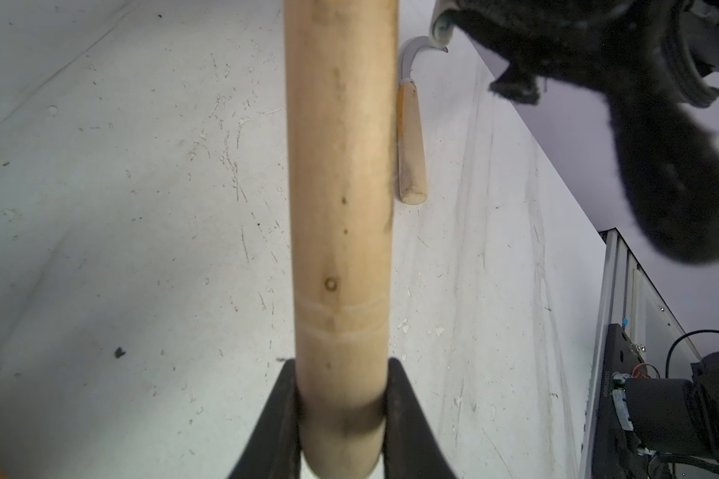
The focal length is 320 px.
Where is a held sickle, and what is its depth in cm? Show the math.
Pixel: (342, 166)
Endpoints: (289, 203), (393, 203)
Apparent span = 393 - 289 = 104 px
Physical span ≈ 2.0 cm
Distance from the camera = focal length × physical span / apparent span = 320 × 2.0 / 104 = 6.2 cm
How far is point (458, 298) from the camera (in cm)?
27.9
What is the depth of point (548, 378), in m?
0.309
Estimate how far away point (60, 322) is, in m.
0.136
